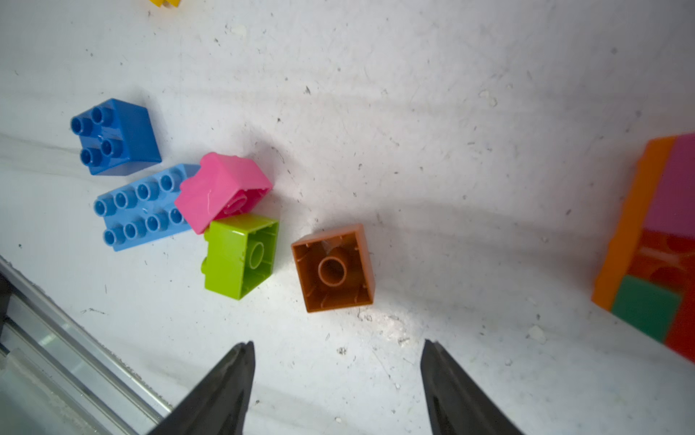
If you numbered the brown brick at column 333, row 268 and the tilted pink brick at column 222, row 190 from right to left, which would get number 1: the brown brick at column 333, row 268 or the tilted pink brick at column 222, row 190?
The brown brick
If the brown brick at column 333, row 268 were moved slightly leftward in the frame, would it get farther from the light blue brick at column 140, row 209 in the image?
No
If only the right half of the picture were kept, would the lime brick at column 240, row 256 be cropped out?
Yes
